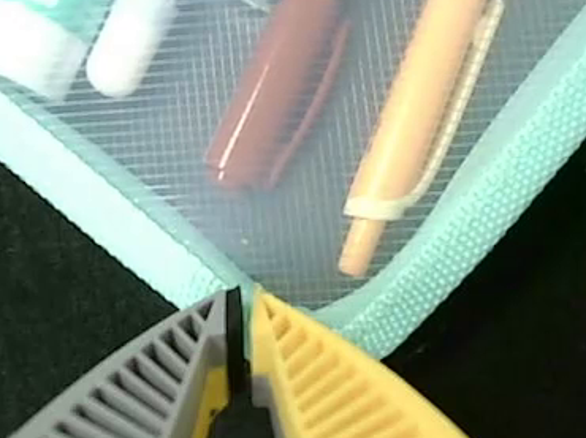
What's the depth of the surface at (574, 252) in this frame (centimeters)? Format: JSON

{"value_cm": 14.0}

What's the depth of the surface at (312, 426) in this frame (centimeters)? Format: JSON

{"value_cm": 9.7}

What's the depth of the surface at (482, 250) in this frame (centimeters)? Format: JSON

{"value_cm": 13.3}

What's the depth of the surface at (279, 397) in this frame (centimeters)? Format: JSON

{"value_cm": 10.5}

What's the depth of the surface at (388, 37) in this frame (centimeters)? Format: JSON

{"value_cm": 14.4}

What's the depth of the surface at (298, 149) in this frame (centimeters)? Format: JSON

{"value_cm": 14.4}

